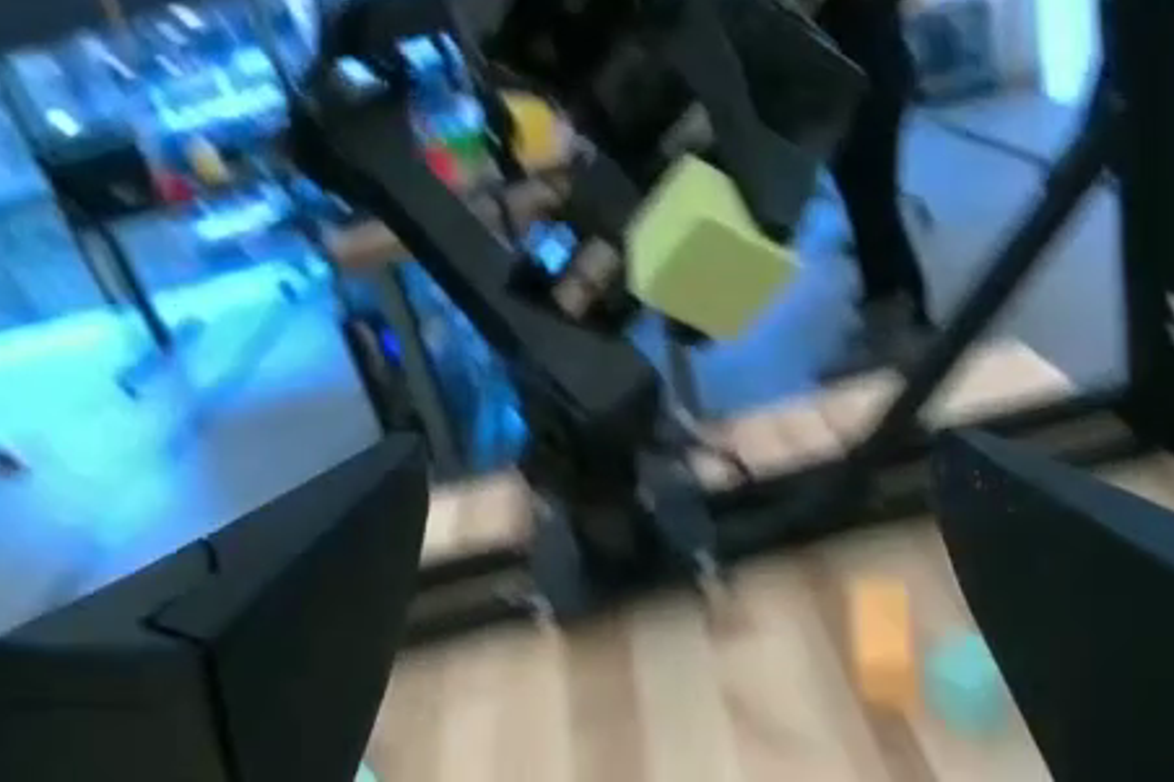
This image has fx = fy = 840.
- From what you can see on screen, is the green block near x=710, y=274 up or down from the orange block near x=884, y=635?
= up
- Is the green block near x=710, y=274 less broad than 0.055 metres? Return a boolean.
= true
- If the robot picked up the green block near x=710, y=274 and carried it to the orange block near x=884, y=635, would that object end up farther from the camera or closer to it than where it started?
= farther
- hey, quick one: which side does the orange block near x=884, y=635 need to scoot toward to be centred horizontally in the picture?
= left
